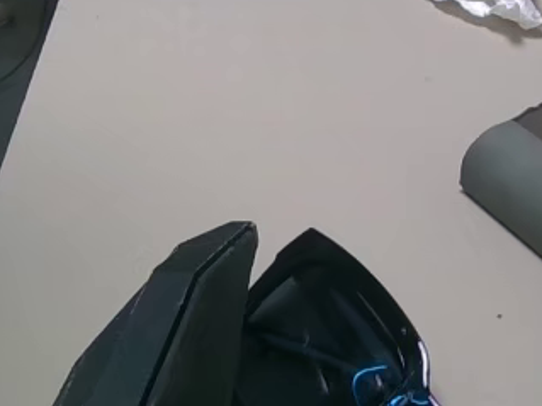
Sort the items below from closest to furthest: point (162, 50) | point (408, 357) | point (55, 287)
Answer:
point (408, 357) < point (55, 287) < point (162, 50)

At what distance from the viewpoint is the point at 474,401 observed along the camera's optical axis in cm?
18.4

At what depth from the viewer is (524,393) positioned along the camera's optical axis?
0.607ft

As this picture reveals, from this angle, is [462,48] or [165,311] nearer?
[165,311]

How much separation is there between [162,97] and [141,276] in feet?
0.33

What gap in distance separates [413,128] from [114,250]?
130 millimetres

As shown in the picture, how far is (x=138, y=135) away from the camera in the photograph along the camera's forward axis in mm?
273

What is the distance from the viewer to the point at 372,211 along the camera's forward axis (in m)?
0.24

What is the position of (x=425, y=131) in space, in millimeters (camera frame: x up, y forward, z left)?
(30, 275, -65)

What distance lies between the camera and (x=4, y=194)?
0.25 meters

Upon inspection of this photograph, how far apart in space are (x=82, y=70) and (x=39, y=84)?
0.02 m

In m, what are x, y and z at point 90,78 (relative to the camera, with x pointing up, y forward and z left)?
(0.054, 0.303, 0.078)

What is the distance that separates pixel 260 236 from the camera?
23.1 cm

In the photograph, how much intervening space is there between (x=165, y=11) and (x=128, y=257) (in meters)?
0.17

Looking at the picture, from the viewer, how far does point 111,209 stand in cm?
24.2

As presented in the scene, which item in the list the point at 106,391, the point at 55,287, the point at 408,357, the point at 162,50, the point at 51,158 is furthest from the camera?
the point at 162,50

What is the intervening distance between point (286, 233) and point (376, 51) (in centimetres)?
13.2

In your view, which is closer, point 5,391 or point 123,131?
point 5,391

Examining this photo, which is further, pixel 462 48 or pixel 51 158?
pixel 462 48

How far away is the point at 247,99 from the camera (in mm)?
292

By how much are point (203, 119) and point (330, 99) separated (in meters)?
0.06

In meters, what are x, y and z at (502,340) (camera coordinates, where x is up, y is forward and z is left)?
(-0.043, 0.198, -0.071)

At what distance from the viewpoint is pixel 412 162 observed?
0.26 meters
